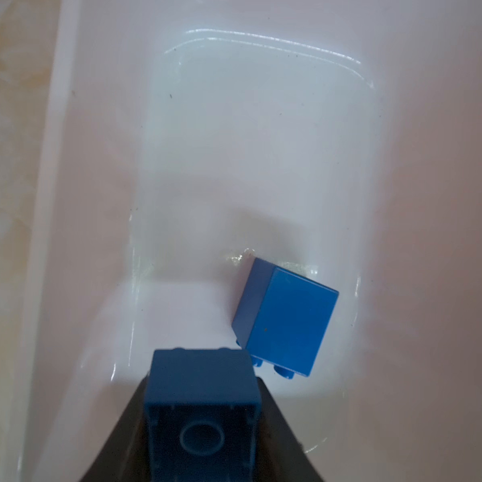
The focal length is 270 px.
> Suppose a robot must pull the white tub at (339, 137), not push it, so it lines up with the image centre. Which side of the white tub at (339, 137) should the gripper hold, right or left?
left
> Does the white tub at (339, 137) come after or before the image centre in a right-to-left scan?
before
